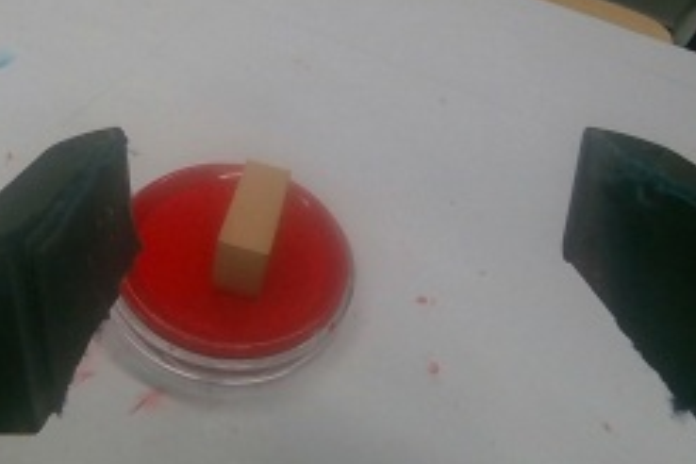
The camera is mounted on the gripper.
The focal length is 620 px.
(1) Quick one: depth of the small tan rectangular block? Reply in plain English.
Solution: 181 millimetres.
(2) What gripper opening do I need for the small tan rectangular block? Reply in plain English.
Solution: I'd estimate 14 millimetres.
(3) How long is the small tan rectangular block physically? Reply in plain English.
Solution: It's about 39 millimetres long.
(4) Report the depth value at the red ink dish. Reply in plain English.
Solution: Roughly 172 millimetres.
